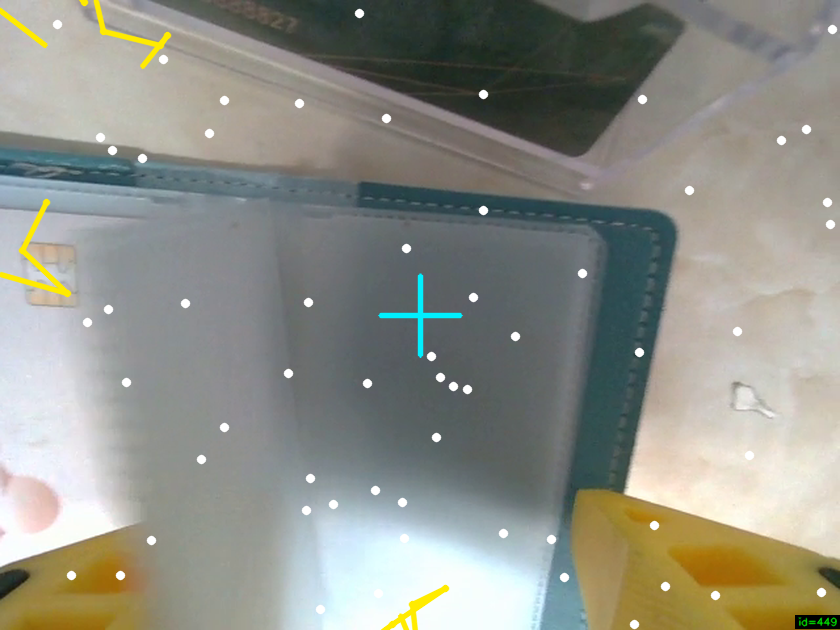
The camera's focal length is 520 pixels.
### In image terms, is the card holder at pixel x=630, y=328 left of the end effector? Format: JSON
{"estimate": false}

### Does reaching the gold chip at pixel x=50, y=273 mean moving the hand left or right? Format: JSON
{"estimate": "left"}

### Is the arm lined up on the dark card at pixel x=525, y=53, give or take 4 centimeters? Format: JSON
{"estimate": false}

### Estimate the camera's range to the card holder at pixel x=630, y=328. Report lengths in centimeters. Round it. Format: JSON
{"estimate_cm": 10}

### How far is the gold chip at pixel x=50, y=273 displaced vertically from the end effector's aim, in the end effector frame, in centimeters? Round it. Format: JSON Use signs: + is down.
{"down_cm": -4}

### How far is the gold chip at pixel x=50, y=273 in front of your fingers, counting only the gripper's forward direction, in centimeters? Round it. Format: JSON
{"estimate_cm": 2}

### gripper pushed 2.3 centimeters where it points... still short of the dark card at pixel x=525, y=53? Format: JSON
{"estimate": true}

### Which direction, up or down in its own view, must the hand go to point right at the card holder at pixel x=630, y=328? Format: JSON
{"estimate": "up"}

